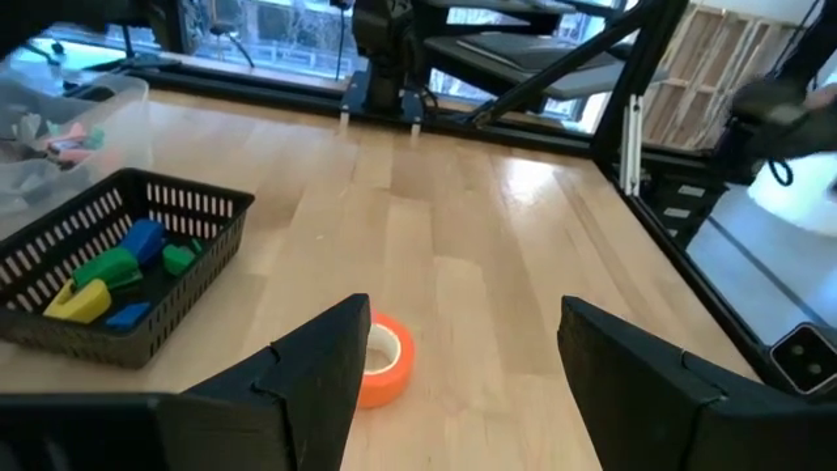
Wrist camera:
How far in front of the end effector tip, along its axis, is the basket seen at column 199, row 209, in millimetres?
243

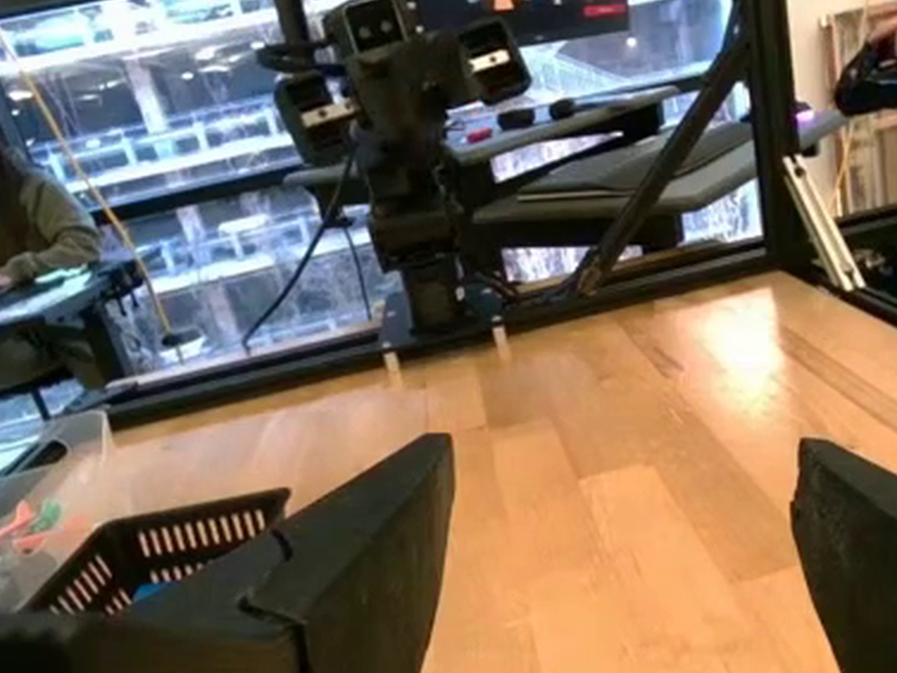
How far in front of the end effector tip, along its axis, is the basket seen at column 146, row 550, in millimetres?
270

